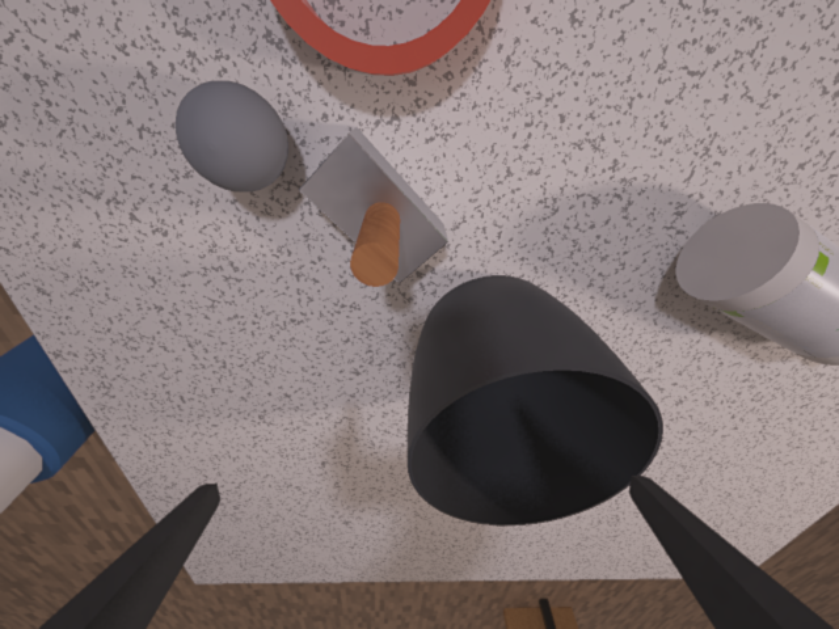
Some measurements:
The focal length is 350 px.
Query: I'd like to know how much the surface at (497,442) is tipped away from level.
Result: About 84 deg
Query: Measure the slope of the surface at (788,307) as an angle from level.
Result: About 17 deg
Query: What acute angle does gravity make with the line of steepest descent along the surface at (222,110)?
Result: About 53 deg
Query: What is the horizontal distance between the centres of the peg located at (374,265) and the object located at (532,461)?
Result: About 0.11 meters
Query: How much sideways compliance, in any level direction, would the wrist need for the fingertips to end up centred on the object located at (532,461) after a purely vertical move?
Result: About 0.08 meters
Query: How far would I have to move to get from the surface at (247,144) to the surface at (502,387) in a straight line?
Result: About 0.21 meters
